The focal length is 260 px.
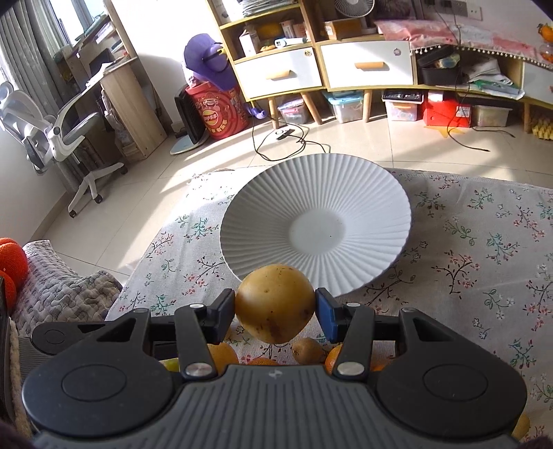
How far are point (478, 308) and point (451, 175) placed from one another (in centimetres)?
19.7

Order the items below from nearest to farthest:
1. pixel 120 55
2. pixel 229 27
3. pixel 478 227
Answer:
pixel 478 227 < pixel 229 27 < pixel 120 55

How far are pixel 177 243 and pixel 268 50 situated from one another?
0.956 m

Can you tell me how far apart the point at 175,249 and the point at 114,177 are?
5.393ft

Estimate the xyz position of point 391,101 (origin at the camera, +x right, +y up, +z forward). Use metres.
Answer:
(0.494, 0.561, 0.897)

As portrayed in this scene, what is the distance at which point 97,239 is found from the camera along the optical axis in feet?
3.634

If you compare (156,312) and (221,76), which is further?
(221,76)

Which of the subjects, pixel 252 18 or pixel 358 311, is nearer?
pixel 358 311

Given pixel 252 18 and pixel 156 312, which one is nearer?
pixel 156 312

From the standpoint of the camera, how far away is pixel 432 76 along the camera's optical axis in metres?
0.713

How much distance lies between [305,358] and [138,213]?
1.157m

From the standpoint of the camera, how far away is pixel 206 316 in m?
0.102

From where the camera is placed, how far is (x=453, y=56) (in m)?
0.601

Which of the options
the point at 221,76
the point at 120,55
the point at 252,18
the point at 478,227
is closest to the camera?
the point at 478,227

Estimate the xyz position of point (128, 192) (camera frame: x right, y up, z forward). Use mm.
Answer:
(-842, 244, 1306)

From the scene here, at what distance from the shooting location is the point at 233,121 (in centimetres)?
126.0

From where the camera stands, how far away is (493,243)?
0.682ft

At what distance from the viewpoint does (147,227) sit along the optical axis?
100.1 centimetres

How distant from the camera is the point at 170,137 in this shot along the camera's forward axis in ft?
5.505

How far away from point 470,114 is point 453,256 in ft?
3.301

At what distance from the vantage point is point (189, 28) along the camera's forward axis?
103.7 centimetres

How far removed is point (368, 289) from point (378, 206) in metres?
0.093

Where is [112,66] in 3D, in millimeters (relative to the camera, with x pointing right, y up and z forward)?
(-993, 1035, 1090)
